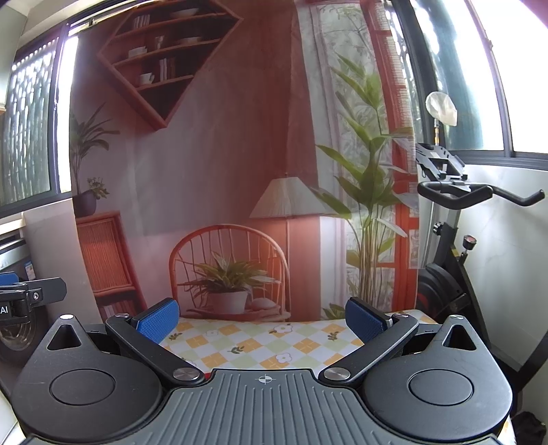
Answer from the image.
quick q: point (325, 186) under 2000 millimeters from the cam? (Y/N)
Y
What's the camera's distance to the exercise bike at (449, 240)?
777 millimeters
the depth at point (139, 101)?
682 millimeters
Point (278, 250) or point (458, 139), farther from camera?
point (458, 139)
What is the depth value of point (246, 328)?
778 millimeters
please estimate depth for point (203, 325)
804 millimeters
